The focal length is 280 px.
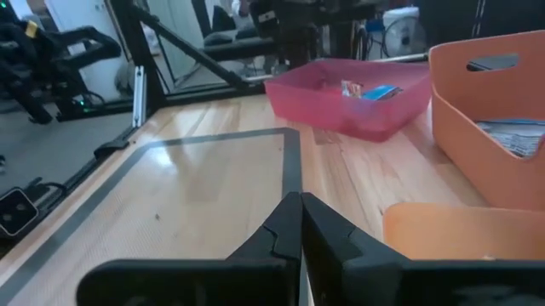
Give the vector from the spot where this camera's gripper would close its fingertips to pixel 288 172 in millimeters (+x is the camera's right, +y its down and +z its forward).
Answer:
(10, 6, 260)

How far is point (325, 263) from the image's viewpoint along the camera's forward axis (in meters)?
0.07

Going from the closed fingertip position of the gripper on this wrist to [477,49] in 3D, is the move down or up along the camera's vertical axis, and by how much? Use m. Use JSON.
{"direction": "up", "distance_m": 0.153}

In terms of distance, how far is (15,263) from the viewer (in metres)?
0.30

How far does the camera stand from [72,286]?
258 millimetres

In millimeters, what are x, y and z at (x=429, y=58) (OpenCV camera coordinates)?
(202, -124, 355)

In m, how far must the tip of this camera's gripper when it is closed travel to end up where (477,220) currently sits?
0.15

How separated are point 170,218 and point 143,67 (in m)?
0.46

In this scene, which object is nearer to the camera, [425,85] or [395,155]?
[395,155]

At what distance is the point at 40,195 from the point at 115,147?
16.2 cm

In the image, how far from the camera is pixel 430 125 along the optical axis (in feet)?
1.40

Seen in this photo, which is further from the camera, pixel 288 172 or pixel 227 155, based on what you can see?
pixel 227 155

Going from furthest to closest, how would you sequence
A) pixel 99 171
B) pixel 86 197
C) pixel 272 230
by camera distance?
1. pixel 99 171
2. pixel 86 197
3. pixel 272 230

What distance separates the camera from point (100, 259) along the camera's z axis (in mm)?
283

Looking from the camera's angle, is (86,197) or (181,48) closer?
(86,197)

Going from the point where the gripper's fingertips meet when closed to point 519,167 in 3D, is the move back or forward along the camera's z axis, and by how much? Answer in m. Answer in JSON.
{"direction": "forward", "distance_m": 0.096}

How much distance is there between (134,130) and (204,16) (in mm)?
3148

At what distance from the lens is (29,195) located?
36.1 centimetres

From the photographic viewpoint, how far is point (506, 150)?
21.8 centimetres

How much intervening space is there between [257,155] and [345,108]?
0.15 m

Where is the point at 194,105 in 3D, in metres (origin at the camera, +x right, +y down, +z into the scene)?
(-0.195, -0.121, 0.691)

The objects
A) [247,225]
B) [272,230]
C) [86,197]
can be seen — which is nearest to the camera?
[272,230]

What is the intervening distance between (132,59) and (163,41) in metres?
0.09

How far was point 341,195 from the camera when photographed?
1.036ft

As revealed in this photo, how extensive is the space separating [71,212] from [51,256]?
7.8cm

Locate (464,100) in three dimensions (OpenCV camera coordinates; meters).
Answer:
(0.263, -0.074, 0.378)

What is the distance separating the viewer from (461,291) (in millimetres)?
36
